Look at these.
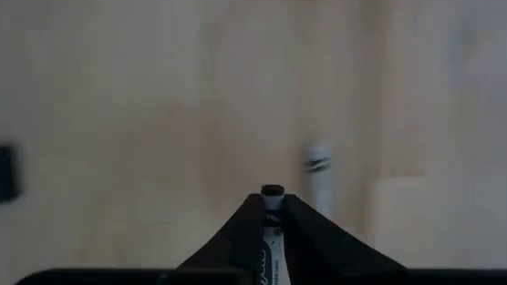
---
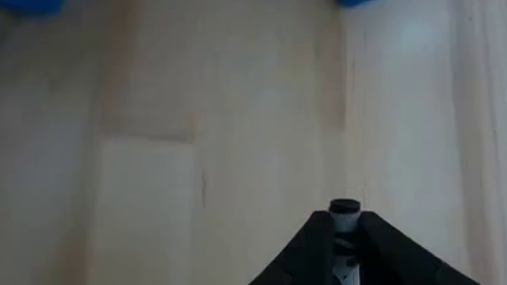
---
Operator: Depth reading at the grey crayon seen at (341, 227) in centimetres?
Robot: 9.6 centimeters
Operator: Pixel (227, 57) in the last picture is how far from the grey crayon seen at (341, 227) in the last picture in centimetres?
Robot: 14.4 centimeters
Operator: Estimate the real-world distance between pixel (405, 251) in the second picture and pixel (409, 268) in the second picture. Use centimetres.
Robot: 0.7 centimeters
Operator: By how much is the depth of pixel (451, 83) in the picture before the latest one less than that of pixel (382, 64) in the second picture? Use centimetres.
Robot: 10.9 centimeters
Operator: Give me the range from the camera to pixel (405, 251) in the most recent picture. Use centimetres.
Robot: 7.4 centimeters
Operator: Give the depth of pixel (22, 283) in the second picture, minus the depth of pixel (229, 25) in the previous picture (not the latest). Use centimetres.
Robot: 2.2 centimeters
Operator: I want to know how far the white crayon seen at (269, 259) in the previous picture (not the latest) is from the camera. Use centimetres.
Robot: 9.4 centimeters
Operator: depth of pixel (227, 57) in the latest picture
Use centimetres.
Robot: 21.8 centimeters
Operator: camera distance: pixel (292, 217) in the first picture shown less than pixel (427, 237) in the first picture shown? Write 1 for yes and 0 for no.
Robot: 1
